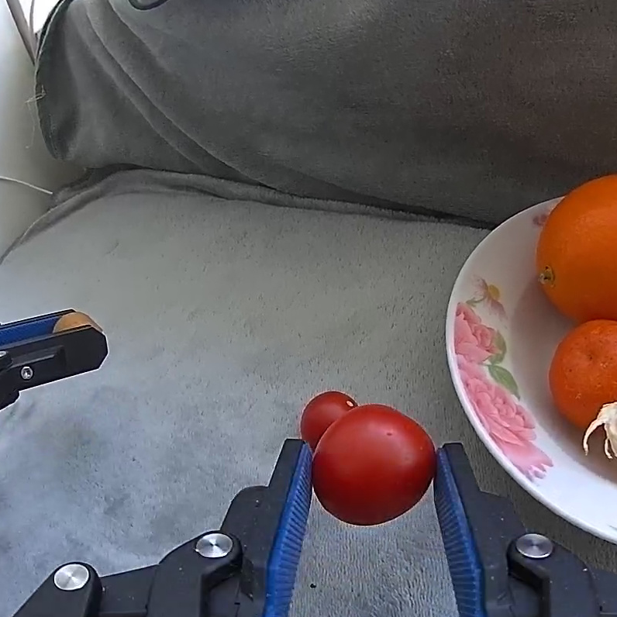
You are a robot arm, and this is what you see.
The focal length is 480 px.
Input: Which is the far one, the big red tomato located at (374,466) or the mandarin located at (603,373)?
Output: the mandarin
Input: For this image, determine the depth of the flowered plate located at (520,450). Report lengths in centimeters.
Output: 14.1 cm
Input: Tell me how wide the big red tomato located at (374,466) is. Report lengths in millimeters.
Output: 30 mm
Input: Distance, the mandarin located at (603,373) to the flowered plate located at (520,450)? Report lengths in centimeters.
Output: 3.9 cm
